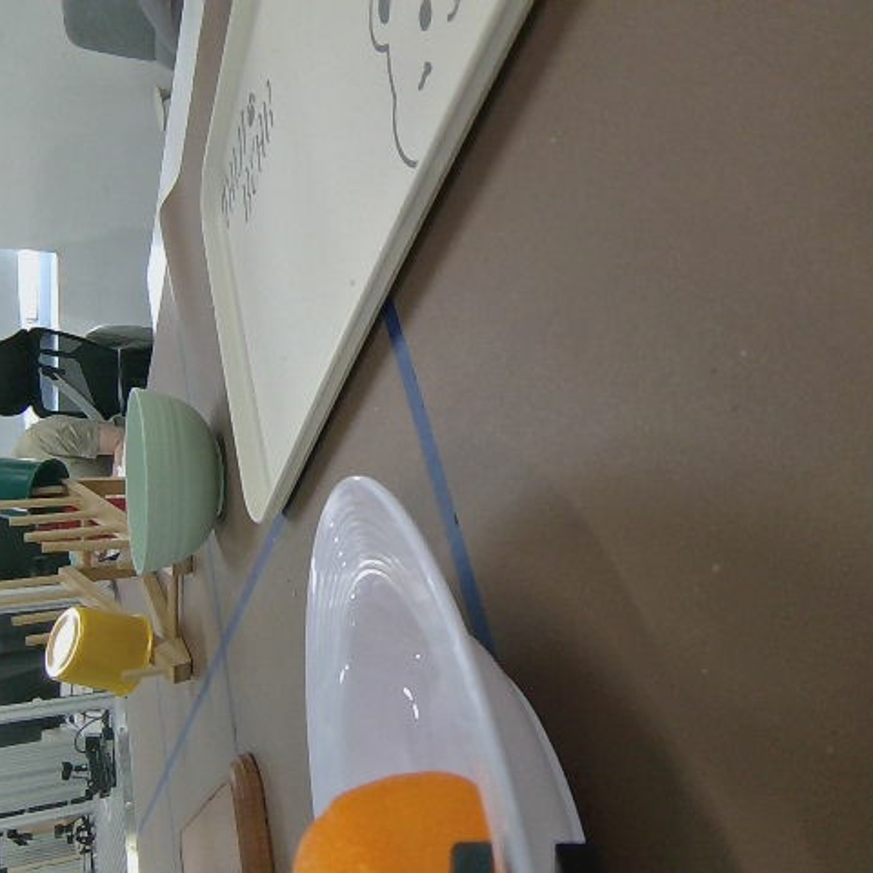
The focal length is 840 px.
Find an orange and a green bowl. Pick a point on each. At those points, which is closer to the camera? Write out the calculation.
Orange: at (397, 822), depth: about 18.4 cm
Green bowl: at (175, 481), depth: about 56.1 cm
Comparison: 18.4 < 56.1
Closer to the camera: orange
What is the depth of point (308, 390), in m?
0.407
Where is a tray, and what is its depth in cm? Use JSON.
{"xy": [335, 135], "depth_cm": 36.3}
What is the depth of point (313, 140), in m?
0.392
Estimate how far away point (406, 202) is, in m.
0.270
